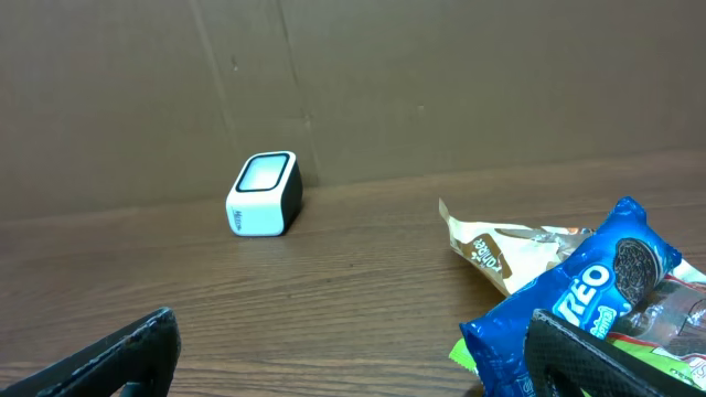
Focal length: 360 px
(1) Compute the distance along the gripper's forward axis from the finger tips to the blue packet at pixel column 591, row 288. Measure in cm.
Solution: 10.7
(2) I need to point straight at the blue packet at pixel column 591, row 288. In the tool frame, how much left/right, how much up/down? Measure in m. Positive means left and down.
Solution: [-0.151, 0.073]
